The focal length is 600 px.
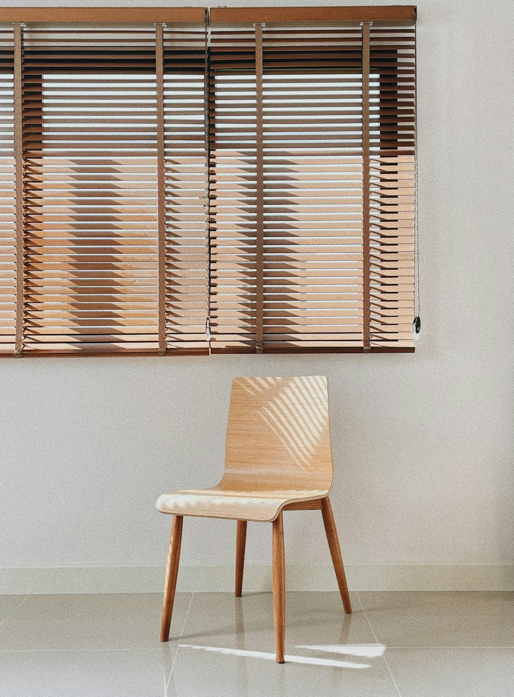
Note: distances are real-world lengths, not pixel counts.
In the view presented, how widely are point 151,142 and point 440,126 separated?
45.4 inches

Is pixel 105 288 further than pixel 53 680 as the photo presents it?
Yes

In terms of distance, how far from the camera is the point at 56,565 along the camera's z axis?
238 cm

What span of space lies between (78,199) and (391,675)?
1988 mm

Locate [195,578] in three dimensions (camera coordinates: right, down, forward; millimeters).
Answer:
(-244, 905, 2377)

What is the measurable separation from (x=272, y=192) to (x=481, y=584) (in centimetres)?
176

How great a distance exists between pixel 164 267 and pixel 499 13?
1.68 meters

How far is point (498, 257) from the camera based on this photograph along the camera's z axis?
7.94 ft

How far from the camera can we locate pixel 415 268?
2.42 m

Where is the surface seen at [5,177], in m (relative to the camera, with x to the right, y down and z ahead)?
(-1.00, -0.68, 2.41)

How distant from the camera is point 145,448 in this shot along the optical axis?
2408 mm

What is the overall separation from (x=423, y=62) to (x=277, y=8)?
2.03 ft

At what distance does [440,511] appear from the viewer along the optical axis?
7.89 ft

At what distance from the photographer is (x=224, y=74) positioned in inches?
95.1

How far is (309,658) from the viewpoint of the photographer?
5.90 ft

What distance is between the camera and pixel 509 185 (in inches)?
95.1

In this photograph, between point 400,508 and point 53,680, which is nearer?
point 53,680

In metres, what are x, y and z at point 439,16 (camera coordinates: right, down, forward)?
(0.73, -1.33, 2.41)

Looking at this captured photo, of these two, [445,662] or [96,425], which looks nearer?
[445,662]

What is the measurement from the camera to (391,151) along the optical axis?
7.89 feet

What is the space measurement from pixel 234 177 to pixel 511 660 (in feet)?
6.28
